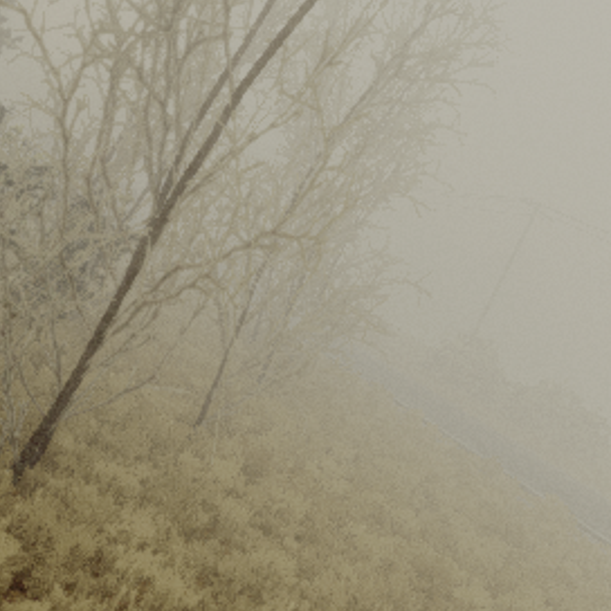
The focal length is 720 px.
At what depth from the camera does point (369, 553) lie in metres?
11.3

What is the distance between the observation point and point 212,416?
44.5 feet

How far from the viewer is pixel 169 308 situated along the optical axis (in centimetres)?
2250

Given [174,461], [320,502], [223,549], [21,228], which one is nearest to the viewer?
[21,228]

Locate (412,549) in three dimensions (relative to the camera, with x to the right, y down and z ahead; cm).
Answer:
(160, 365, 1168)

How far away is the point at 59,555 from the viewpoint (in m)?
7.04

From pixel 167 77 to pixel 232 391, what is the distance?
9918 millimetres

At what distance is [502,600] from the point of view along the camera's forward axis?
11.6 m

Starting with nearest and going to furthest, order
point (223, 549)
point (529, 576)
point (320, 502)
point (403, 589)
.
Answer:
point (223, 549) < point (403, 589) < point (320, 502) < point (529, 576)

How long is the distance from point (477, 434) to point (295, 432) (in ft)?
46.6

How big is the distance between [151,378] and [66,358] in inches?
184

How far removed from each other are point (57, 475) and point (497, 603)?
6.93m

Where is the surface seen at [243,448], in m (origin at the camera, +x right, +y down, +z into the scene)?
(-1.11, 2.40, 12.86)

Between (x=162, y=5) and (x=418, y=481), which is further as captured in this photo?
(x=418, y=481)

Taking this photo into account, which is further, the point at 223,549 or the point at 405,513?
the point at 405,513

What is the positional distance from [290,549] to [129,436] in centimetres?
278

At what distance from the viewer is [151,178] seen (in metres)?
8.37

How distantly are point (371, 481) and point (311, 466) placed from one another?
196 centimetres

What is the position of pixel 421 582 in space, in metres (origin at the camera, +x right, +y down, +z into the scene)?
(1.64, 3.94, 11.12)

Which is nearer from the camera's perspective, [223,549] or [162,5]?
[162,5]

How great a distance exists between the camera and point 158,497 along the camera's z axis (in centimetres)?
993

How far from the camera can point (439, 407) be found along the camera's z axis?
30.7m
